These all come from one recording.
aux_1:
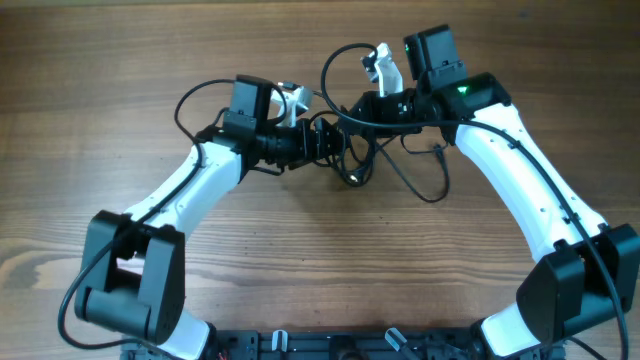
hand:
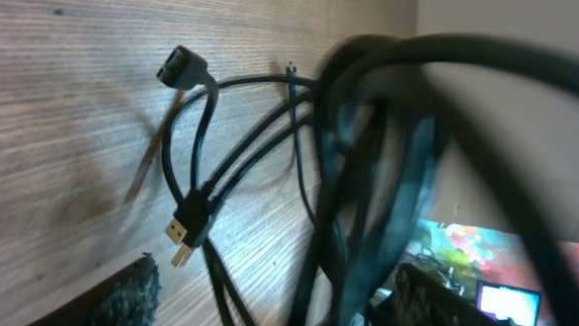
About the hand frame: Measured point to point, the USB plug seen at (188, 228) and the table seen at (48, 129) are 3.2 in apart.
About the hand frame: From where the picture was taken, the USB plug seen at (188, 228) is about 6.7 in away.
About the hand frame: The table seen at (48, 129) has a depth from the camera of 6.0 in.
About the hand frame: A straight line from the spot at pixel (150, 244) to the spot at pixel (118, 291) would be 5.6 in long.
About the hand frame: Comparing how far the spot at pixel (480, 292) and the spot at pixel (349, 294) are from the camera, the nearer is the spot at pixel (349, 294).
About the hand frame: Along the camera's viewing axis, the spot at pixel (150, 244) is 8.1 in out.
